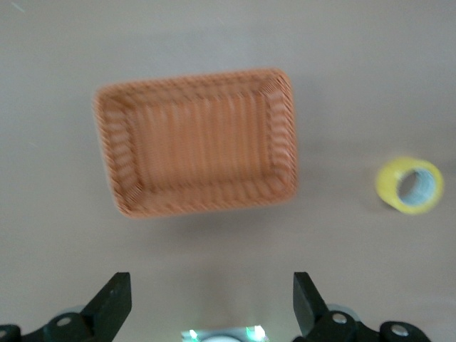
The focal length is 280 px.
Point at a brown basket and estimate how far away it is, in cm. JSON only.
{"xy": [201, 142], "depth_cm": 54.9}
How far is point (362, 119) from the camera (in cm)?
55.7
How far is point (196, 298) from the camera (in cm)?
62.6
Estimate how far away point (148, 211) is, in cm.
51.2
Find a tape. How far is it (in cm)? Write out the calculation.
Position in the image: (425, 194)
Opposite edges: (404, 212), (414, 159)
Span in the image = √((414 − 404)² + (212 − 159)²) = 54 px
Real span ≈ 11.3 cm
Distance from the camera = focal length × real span ÷ span in the image = 280 × 11.3 ÷ 54 = 58.6 cm
